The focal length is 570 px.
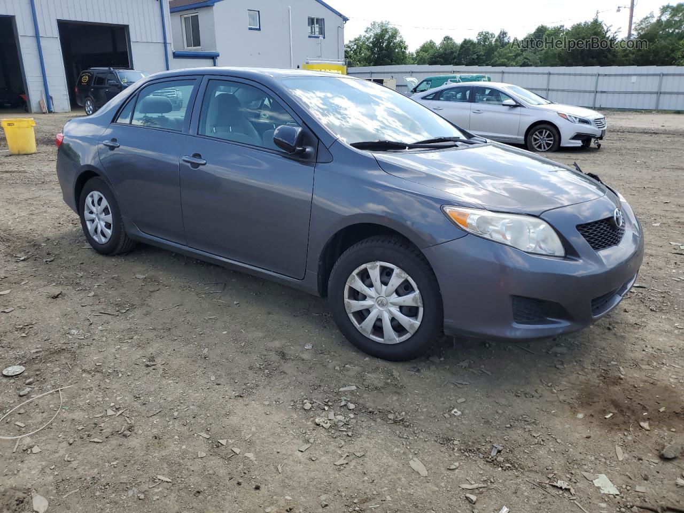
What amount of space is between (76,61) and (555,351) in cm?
3639

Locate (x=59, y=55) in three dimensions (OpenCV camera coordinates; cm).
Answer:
(-1247, -884, 2527)

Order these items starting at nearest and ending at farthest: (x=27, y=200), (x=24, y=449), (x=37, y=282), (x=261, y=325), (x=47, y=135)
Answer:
1. (x=24, y=449)
2. (x=261, y=325)
3. (x=37, y=282)
4. (x=27, y=200)
5. (x=47, y=135)

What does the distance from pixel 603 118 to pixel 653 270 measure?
9.58 m

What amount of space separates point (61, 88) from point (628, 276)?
27552 mm

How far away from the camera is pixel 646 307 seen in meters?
4.32

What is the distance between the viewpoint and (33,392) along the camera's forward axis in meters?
3.23

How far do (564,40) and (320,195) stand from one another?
4590 cm

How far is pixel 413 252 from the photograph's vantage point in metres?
3.29

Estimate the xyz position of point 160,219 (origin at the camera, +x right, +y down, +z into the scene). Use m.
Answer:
(-1.48, -0.30, 4.67)

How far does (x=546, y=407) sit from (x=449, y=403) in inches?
20.6

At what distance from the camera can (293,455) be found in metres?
2.74

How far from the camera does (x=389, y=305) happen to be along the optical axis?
3.41 meters

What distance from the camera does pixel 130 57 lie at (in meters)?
27.8

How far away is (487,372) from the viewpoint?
347 cm

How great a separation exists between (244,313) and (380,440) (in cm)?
175

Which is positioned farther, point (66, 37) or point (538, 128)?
point (66, 37)

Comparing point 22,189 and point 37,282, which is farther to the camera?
point 22,189

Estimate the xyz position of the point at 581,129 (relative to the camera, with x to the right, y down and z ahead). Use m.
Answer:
(5.23, -2.79, 12.55)

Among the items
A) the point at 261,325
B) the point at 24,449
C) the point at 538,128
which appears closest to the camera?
the point at 24,449

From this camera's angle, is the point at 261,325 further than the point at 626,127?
No

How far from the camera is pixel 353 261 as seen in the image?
348 centimetres

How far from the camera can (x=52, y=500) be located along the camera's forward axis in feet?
8.02
